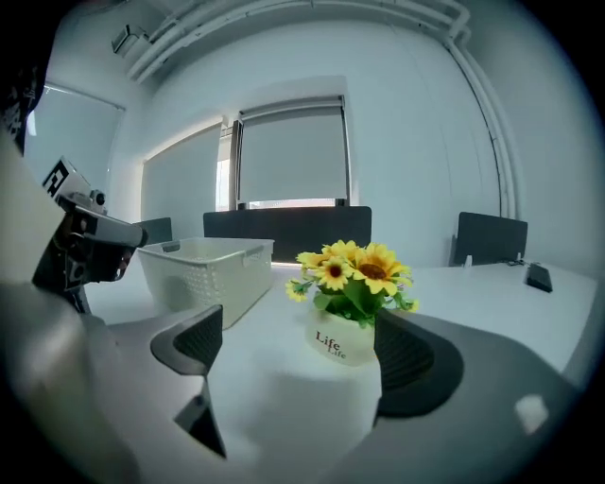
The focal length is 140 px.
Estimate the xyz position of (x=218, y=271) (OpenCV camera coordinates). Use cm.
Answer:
(-13.0, 5.1, 20.8)

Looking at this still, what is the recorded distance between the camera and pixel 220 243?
46.6 centimetres

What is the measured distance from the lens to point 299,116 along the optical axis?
750 millimetres

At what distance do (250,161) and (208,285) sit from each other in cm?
89.4

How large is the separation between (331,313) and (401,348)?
141 mm

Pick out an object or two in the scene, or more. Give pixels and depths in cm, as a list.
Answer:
- pot [346,336]: 16.0 cm
- basket [204,269]: 19.3 cm

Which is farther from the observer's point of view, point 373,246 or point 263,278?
point 263,278

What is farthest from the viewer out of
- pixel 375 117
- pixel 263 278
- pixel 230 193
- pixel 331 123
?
pixel 230 193

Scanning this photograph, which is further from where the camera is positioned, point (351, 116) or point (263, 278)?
point (351, 116)

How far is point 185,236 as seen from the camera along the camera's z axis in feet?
3.107

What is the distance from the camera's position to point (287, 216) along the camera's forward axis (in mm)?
568

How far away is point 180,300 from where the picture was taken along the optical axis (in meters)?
0.232

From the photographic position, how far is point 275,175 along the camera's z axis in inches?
32.54

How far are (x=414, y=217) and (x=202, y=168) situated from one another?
133.2cm

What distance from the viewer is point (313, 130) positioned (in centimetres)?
75.1

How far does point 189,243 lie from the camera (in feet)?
1.494

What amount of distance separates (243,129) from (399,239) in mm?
1185

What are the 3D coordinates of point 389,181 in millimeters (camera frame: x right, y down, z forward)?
(400, -264, 551)
